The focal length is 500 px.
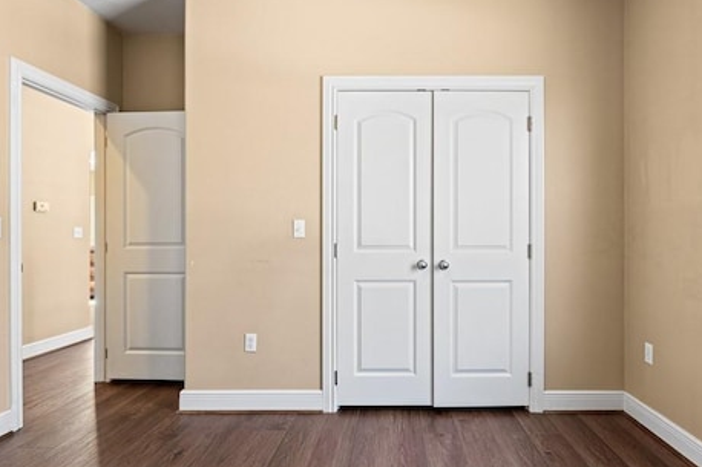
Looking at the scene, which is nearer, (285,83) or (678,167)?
(678,167)

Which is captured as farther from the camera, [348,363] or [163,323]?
[163,323]

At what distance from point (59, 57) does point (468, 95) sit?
271cm

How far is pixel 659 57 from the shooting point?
284cm

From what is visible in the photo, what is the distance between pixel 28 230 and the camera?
186 inches

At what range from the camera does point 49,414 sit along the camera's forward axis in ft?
10.6

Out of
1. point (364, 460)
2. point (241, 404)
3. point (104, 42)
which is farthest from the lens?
point (104, 42)

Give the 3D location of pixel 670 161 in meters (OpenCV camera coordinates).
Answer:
(1.74, -0.39, 2.73)

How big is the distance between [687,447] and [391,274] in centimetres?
181

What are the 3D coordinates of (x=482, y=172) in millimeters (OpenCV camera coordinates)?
(848, -395, 3247)

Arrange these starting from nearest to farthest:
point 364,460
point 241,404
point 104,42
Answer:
point 364,460 < point 241,404 < point 104,42

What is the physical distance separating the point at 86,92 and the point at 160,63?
2.34 ft

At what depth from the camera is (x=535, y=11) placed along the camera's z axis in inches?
129

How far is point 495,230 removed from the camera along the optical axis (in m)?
3.25

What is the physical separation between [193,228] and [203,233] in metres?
0.07

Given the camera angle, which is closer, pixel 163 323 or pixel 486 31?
pixel 486 31

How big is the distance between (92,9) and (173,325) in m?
2.40

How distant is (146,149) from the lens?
12.8ft

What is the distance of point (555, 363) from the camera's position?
10.6 ft

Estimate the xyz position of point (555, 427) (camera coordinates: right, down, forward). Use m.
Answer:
(1.21, 1.16, 2.95)

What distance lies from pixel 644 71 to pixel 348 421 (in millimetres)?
2767

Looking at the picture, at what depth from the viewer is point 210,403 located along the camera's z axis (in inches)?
128

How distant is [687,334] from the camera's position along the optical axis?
2.56 m
